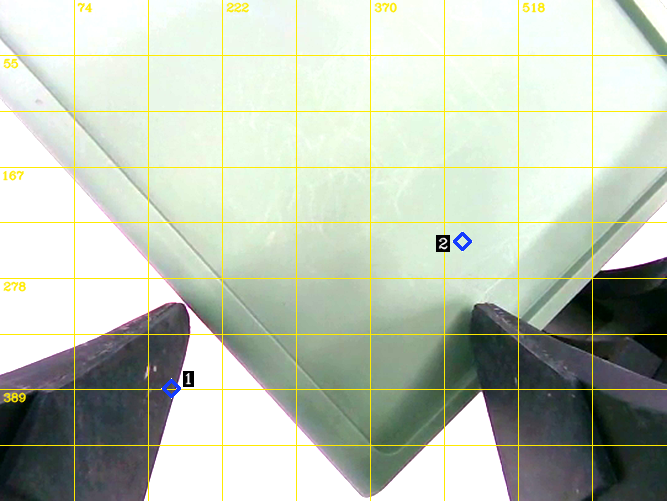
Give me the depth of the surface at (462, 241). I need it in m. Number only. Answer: 0.15
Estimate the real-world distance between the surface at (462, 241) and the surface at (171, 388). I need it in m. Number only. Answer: 0.10
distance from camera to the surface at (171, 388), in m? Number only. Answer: 0.14
